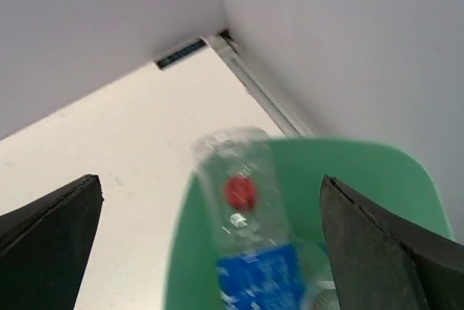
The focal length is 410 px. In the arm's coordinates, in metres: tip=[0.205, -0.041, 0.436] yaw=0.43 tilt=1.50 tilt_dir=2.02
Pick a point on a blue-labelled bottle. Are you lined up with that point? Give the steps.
Blue-labelled bottle: pixel (255, 286)
Spot straight below the gripper: (268, 303)
Gap right in the image: about -0.008 m
Gap up in the image: about 0.011 m
Image right, in the arm's axes = (cos(yaw), sin(yaw)) = (cos(0.43), sin(0.43)) = (0.909, 0.417)
Image up, in the arm's axes = (-sin(yaw), cos(yaw)) = (-0.417, 0.909)
Move = gap right * image right + gap up * image up = -0.008 * (0.909, 0.417) + 0.011 * (-0.417, 0.909) = (-0.012, 0.007) m
Target = tip + move = (0.205, -0.041) + (-0.012, 0.007) = (0.193, -0.034) m
Distance to move = sqrt((-0.012)^2 + 0.007^2) = 0.014 m
Lined up (within 0.02 m)? 0.014 < 0.02, so yes
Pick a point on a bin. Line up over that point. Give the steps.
Bin: pixel (374, 158)
Spot straight below the gripper: (268, 303)
Gap right in the image: about 0.097 m
Gap up in the image: about 0.120 m
Image right, in the arm's axes = (cos(yaw), sin(yaw)) = (cos(0.43), sin(0.43)) = (0.909, 0.417)
Image up, in the arm's axes = (-sin(yaw), cos(yaw)) = (-0.417, 0.909)
Move = gap right * image right + gap up * image up = 0.097 * (0.909, 0.417) + 0.120 * (-0.417, 0.909) = (0.038, 0.150) m
Target = tip + move = (0.205, -0.041) + (0.038, 0.150) = (0.243, 0.109) m
Distance to move = sqrt(0.038^2 + 0.150^2) = 0.155 m
Lined up to begin with (within 0.02 m)? 0.155 >= 0.02, so no
